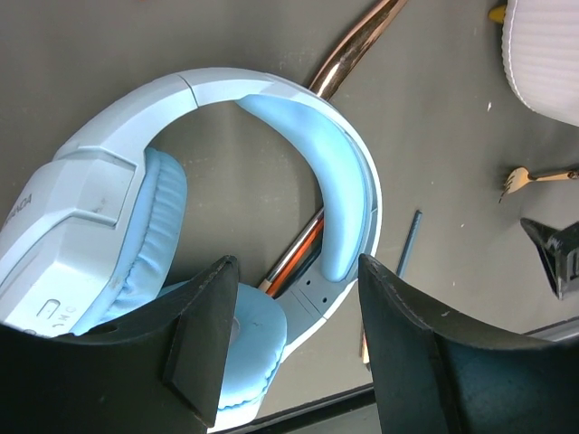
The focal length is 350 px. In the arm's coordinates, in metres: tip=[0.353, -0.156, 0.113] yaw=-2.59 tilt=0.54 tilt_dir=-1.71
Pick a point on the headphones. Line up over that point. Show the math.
Headphones: at (89, 235)
Where the gripper would land: (245, 185)
Error right in the picture ~ -0.075 m
Error up in the picture ~ 0.024 m, ignoring height (the point only appears below the landing spot because of the viewpoint)
Picture right, in the arm's axes = (cos(yaw), sin(yaw)) = (cos(-2.59), sin(-2.59)) = (-0.852, -0.524)
Picture up, in the arm's axes = (-sin(yaw), cos(yaw)) = (0.524, -0.852)
Move = error right * picture right + error up * picture up = -0.075 * (-0.852, -0.524) + 0.024 * (0.524, -0.852) = (0.076, 0.019) m
New position = tip + move = (0.353, -0.156) + (0.076, 0.019) = (0.429, -0.137) m
Distance to move = sqrt(0.076**2 + 0.019**2) = 0.078 m
Lined up to begin with (within 0.02 m)? 0.078 >= 0.02, so no
